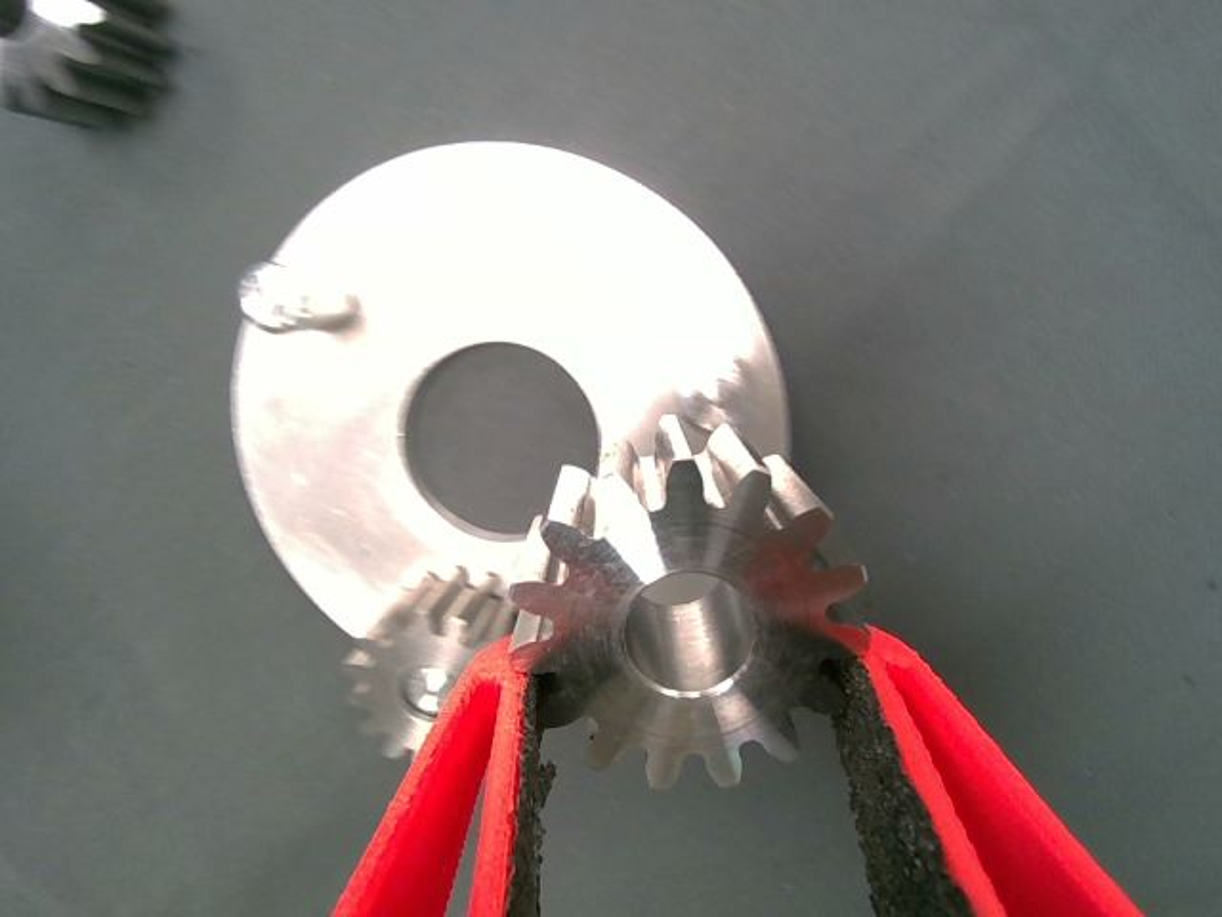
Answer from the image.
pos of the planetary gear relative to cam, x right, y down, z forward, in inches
0.4, 0.7, 3.6
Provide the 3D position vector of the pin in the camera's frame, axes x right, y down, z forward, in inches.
-2.6, -1.4, 5.8
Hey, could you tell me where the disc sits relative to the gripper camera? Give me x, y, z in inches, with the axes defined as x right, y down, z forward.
-1.2, -1.9, 6.5
